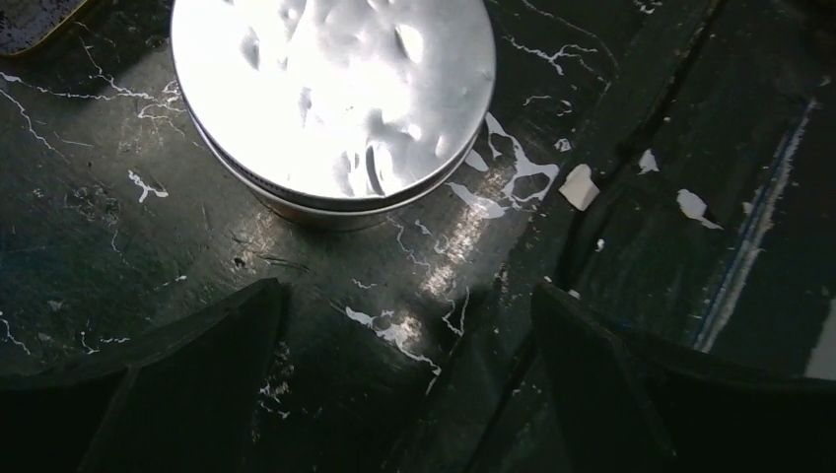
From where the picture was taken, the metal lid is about 11 cm away.
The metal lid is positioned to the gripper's left.
